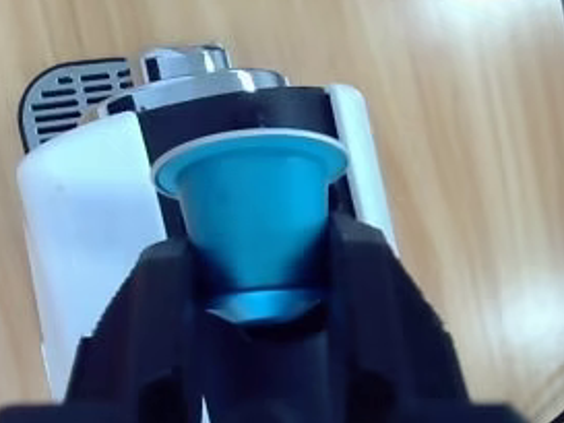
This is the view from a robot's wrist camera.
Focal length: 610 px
Query: Depth comparison between the spot at pixel (x=118, y=77) and the blue capsule at (x=253, y=219): which is farther?
Result: The spot at pixel (x=118, y=77).
Query: i need the depth for the spot at pixel (x=257, y=273)
No need to be exact.
Result: 103mm.
Query: Distance from camera to the spot at pixel (x=443, y=205) minus distance to the spot at pixel (x=89, y=166): what is it? No need to be exact.
Result: 284mm.
Query: Which one is deeper in the image, the spot at pixel (x=116, y=147) or the spot at pixel (x=147, y=44)?
Result: The spot at pixel (x=147, y=44).
Query: Give the depth of the spot at pixel (x=397, y=83) relative to the camera. No need to be exact.
Result: 431mm.
